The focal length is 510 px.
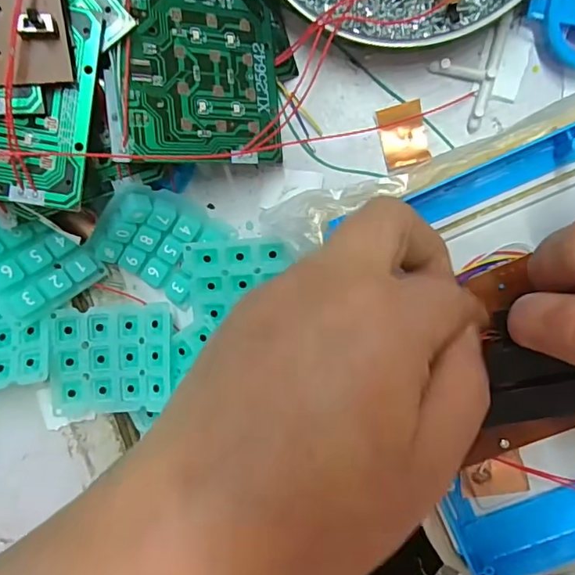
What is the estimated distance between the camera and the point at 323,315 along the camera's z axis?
0.412ft

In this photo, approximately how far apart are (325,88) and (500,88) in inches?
3.12

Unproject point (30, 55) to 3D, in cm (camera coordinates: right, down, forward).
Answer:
(-8.9, -8.0, 17.7)

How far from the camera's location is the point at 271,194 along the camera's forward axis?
245 mm

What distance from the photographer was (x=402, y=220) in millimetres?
165

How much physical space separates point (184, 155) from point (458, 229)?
11.8 centimetres

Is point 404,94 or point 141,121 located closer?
point 141,121

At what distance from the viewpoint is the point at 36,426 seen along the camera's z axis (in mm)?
256

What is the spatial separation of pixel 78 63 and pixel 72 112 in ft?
0.057

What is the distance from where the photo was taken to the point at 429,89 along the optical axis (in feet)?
0.766

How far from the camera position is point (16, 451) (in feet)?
0.852

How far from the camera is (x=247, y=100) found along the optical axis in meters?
0.222

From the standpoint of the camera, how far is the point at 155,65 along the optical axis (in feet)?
0.669

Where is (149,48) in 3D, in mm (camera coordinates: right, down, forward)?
(-55, -95, 202)

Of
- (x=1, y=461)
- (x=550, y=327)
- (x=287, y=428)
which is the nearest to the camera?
(x=287, y=428)

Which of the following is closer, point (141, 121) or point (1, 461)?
point (141, 121)

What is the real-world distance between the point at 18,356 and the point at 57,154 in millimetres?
97

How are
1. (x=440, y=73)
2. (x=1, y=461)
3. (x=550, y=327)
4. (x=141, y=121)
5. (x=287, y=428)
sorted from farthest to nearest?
(x=1, y=461) > (x=440, y=73) > (x=141, y=121) > (x=550, y=327) > (x=287, y=428)

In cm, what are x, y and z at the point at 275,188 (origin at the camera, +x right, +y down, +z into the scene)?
(-0.6, -4.8, 24.5)

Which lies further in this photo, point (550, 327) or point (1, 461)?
point (1, 461)

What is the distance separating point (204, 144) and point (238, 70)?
37mm

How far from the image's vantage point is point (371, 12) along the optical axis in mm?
223

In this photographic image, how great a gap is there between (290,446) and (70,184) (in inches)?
5.29
